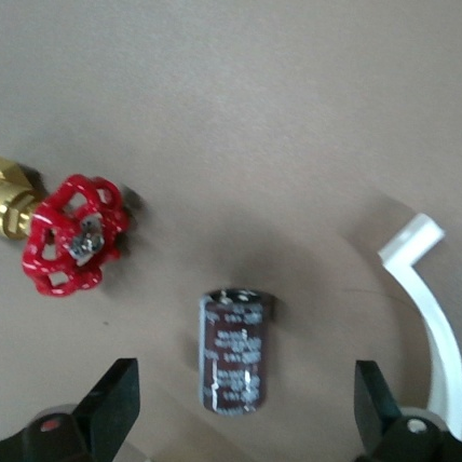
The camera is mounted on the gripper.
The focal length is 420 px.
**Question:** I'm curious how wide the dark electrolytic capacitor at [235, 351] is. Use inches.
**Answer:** 1.1 in

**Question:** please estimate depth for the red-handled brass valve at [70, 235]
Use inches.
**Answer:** 6.0 in

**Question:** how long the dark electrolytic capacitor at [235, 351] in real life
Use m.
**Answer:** 0.052 m

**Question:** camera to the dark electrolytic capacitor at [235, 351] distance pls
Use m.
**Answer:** 0.168 m

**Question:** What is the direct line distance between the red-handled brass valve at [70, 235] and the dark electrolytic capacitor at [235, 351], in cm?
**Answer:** 7.7 cm

